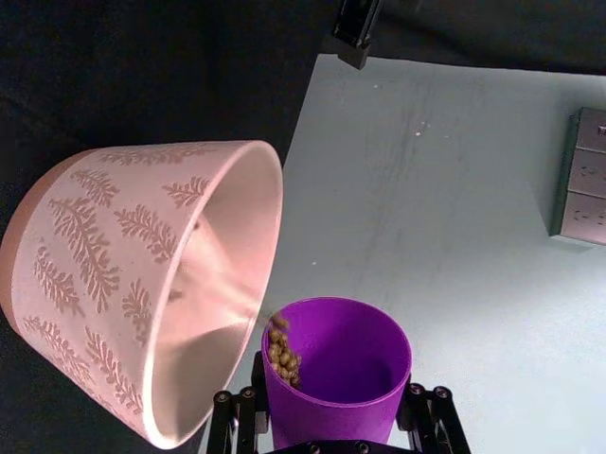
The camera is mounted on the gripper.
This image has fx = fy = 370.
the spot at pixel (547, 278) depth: 0.711 m
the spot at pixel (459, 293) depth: 0.726 m
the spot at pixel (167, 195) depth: 0.119 m
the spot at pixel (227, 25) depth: 0.259 m
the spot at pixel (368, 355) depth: 0.159 m
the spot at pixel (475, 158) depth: 0.766 m
